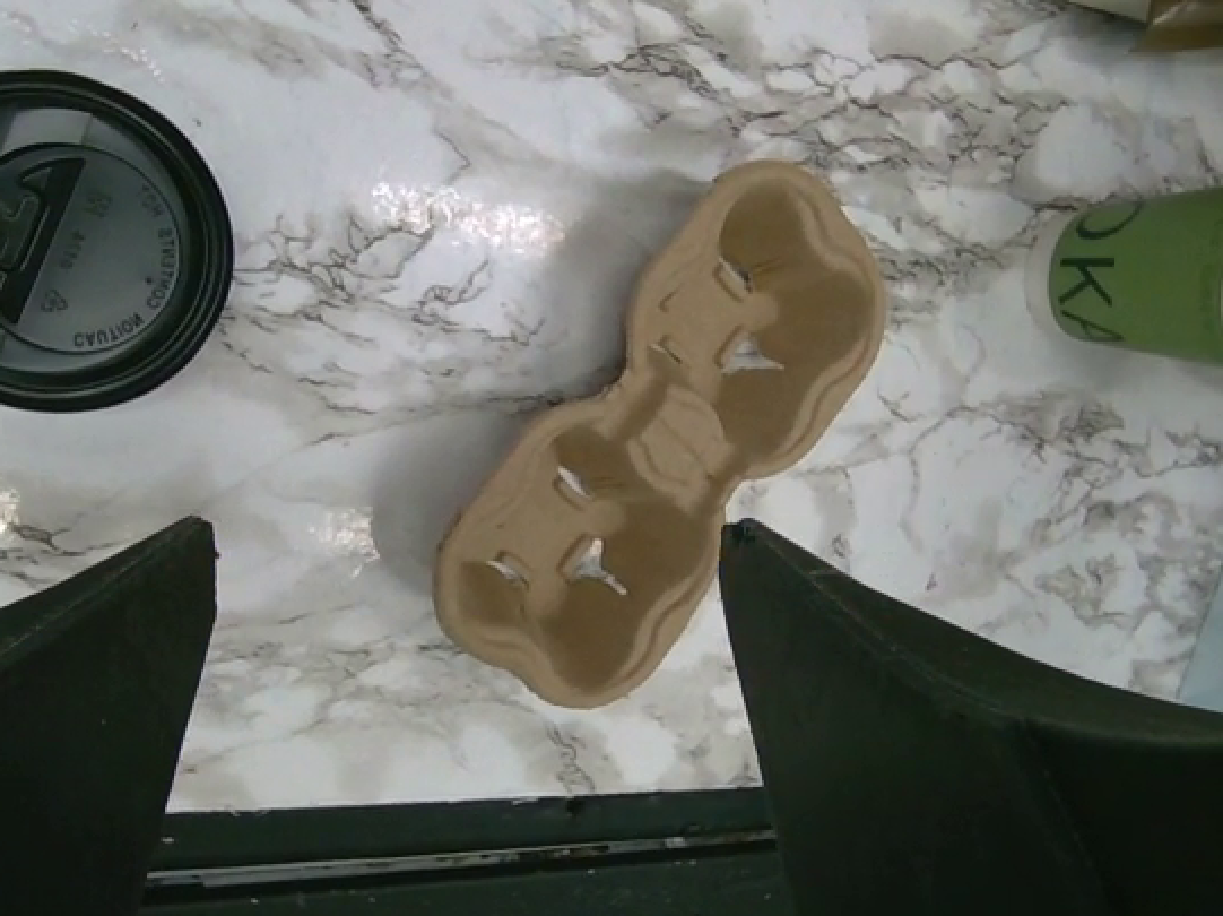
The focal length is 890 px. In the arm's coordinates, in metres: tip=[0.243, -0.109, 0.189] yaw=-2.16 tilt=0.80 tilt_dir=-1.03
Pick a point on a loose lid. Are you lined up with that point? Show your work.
Loose lid: at (39, 238)
Spot straight below the gripper: (286, 405)
Gap right in the image ≈ -0.071 m
Gap up in the image ≈ 0.056 m
Image right, in the arm's axes = (cos(yaw), sin(yaw)) = (cos(-2.16), sin(-2.16)) = (-0.556, -0.831)
Image up, in the arm's axes = (-sin(yaw), cos(yaw)) = (0.831, -0.556)
Move = gap right × image right + gap up × image up = -0.071 × (-0.556, -0.831) + 0.056 × (0.831, -0.556) = (0.086, 0.028) m
Target = tip + move = (0.243, -0.109) + (0.086, 0.028) = (0.329, -0.081) m
Distance to move = √(0.086² + 0.028²) = 0.090 m
Lined up (within 0.02 m)? 0.090 ≥ 0.02, so no
